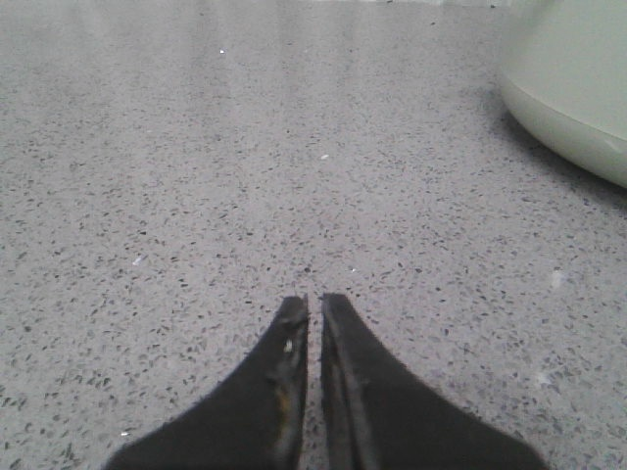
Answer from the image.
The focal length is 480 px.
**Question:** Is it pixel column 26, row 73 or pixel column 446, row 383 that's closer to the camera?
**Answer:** pixel column 446, row 383

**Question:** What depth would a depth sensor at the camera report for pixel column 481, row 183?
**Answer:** approximately 10.0 inches

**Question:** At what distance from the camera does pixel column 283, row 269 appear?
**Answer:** approximately 7.8 inches

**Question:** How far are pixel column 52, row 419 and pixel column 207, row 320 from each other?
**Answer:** approximately 2.1 inches

